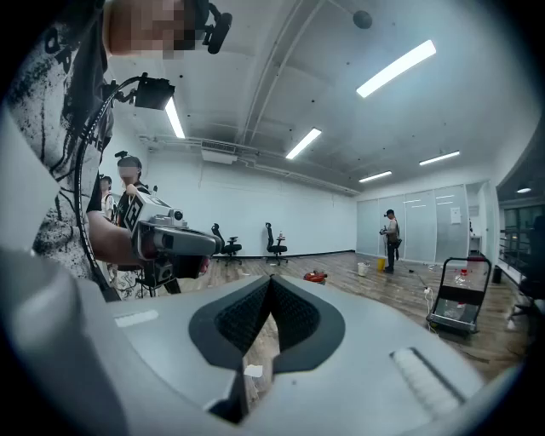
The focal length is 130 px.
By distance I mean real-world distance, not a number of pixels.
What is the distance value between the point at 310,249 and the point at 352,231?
105.47 inches

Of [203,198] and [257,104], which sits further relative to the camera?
[203,198]

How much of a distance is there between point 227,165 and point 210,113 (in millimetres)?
1749

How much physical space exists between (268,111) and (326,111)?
139.2 cm

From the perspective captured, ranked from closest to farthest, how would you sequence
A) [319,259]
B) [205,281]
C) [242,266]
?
1. [205,281]
2. [242,266]
3. [319,259]

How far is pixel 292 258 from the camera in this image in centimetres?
438.4

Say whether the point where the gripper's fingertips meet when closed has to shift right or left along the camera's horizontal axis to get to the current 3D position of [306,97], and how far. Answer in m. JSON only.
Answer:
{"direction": "right", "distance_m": 0.740}

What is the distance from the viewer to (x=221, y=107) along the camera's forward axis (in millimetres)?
2362

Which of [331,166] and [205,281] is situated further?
[331,166]

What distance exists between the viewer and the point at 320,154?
14.278 ft

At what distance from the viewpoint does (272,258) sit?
162.45 inches

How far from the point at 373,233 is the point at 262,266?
4.887m

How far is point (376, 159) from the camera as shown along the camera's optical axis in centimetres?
398.0

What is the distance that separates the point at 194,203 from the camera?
357.7cm

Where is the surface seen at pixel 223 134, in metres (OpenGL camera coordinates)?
(-1.438, 2.299, -3.278)

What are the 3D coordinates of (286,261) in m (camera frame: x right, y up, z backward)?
(0.431, -1.521, -3.915)

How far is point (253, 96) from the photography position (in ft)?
6.975

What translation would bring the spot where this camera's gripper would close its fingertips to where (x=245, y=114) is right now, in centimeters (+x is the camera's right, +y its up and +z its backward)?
(-64.5, 241.3, -250.7)

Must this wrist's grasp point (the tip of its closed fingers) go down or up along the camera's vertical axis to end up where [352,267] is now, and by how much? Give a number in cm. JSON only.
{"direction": "down", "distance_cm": 157.1}

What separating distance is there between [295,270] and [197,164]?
14.209 feet

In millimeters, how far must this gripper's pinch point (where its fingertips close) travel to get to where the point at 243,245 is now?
4128

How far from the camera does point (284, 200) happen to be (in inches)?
183.09

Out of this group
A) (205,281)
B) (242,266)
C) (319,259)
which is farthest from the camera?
(319,259)

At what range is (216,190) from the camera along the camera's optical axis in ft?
12.634

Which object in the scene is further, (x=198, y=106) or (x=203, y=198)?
(x=203, y=198)

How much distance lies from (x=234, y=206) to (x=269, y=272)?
228.1 cm

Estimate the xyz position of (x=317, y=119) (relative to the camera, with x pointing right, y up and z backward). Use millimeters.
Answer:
(1129, 2381, -2769)
